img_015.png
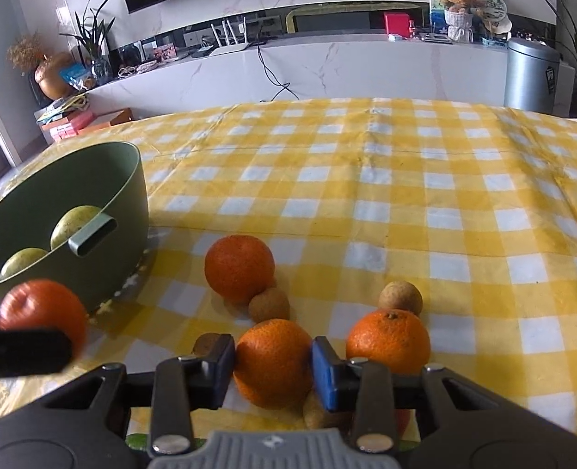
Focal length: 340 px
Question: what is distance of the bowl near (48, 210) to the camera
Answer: Approx. 0.313m

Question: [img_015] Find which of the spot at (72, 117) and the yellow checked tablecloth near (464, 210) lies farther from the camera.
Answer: The spot at (72, 117)

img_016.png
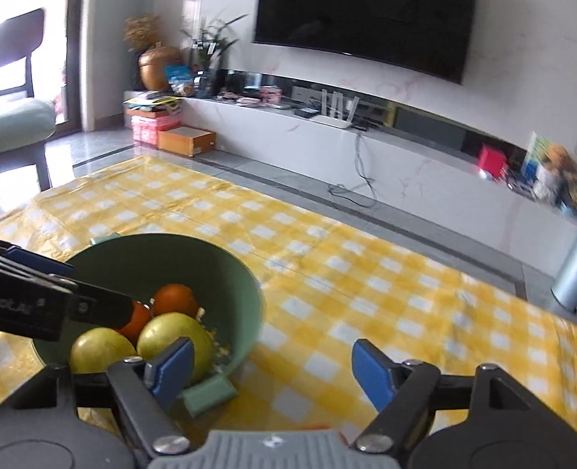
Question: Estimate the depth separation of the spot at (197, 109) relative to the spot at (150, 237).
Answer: Approx. 1.715m

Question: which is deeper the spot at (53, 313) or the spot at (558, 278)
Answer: The spot at (558, 278)

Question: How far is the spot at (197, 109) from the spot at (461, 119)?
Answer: Approx. 1.547m

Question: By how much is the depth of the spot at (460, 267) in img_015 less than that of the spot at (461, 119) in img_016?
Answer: 1.340m

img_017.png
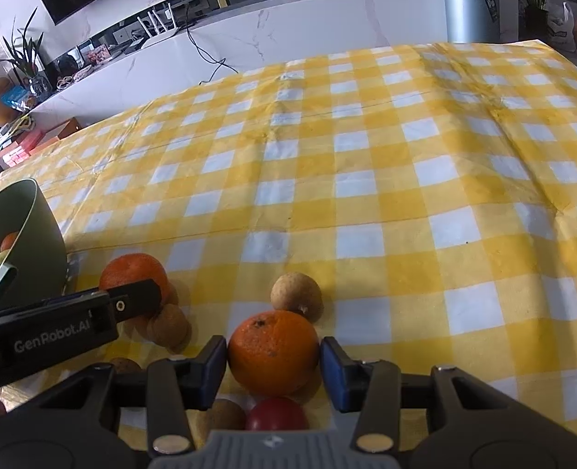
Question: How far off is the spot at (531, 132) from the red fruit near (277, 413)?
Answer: Approx. 0.308m

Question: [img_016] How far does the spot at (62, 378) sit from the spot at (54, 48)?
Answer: Approx. 2.886m

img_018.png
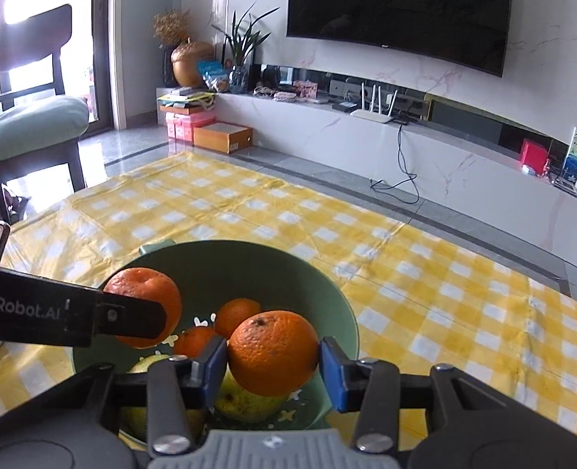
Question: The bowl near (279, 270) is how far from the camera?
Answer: Approx. 0.294m

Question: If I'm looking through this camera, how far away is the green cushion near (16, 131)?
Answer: Approx. 0.642m

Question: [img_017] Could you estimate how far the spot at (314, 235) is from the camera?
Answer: Approx. 0.230m

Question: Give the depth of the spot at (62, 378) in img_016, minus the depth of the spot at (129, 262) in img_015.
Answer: -0.178m

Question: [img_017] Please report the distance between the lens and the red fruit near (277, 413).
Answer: Approx. 0.129m

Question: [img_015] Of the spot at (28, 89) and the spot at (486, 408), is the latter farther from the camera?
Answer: No

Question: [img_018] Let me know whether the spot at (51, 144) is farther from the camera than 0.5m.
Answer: Yes

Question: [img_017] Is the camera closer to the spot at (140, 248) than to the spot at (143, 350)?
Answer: No

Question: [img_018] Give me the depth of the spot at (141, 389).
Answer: Approx. 0.080m

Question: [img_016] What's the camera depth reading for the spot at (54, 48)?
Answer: Approx. 1.892m

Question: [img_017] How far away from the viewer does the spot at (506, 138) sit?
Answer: Approx. 0.250m

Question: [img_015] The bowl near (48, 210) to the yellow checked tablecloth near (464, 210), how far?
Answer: Approx. 0.414m

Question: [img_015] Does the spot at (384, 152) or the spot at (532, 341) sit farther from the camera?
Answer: The spot at (384, 152)

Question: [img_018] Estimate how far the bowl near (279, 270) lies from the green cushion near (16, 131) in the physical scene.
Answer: Approx. 0.811m

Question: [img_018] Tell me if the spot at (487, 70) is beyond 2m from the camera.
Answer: No

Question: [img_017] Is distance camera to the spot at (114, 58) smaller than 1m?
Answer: No

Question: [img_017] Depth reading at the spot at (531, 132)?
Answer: Approx. 0.250m

